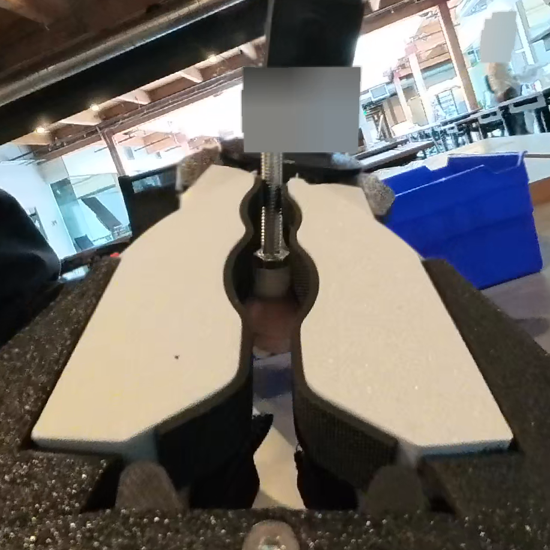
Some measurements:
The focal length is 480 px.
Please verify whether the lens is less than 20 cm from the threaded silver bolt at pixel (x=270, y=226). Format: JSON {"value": true}
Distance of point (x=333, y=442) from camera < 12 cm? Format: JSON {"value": true}
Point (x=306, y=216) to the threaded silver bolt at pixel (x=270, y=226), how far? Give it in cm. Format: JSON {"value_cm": 2}
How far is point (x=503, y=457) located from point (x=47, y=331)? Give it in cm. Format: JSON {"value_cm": 7}
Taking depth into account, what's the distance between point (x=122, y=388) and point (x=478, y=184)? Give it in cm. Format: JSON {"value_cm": 38}
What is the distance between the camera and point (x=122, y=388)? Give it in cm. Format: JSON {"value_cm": 7}
